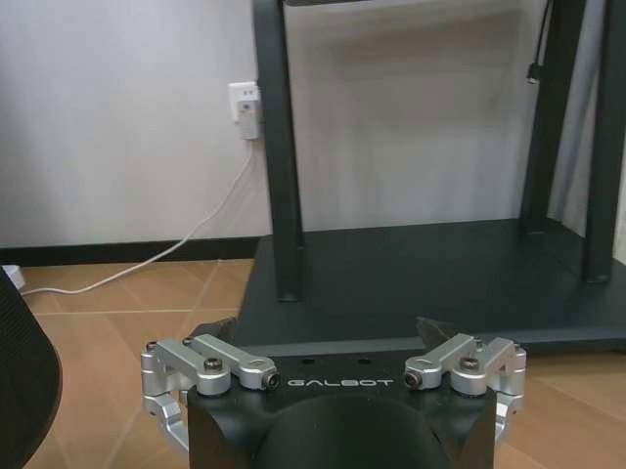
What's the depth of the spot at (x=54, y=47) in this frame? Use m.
0.834 meters
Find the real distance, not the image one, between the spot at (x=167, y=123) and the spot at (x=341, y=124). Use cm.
40.3 centimeters
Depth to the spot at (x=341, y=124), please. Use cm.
86.5 centimeters
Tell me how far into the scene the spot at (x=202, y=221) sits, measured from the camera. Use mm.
956 millimeters
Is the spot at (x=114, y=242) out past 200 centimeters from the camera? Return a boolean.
False
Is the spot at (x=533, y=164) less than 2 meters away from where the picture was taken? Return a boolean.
True
